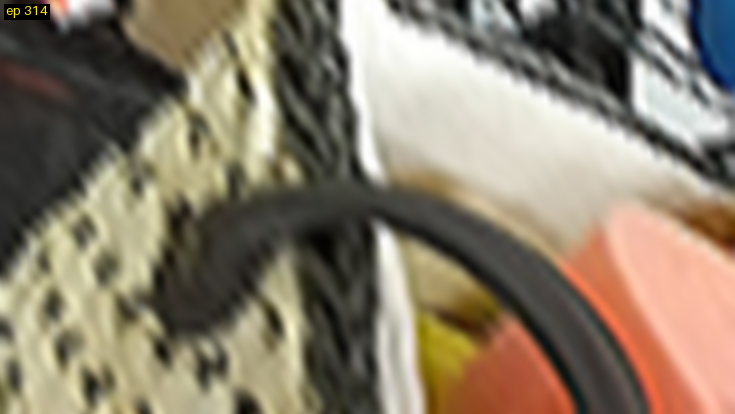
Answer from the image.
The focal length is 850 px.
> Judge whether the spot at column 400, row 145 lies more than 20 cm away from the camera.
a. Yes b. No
a
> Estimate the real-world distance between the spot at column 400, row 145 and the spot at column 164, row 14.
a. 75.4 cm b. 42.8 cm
b
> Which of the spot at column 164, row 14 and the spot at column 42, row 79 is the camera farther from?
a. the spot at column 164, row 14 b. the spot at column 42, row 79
b
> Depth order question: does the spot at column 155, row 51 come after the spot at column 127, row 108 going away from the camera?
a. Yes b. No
b
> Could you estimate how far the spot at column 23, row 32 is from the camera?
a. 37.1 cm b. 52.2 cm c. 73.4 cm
c
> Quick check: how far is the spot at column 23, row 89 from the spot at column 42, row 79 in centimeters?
2.2 cm.
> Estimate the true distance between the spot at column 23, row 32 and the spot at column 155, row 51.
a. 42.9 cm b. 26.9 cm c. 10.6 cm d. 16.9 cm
c
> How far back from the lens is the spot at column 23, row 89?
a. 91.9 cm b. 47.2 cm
a
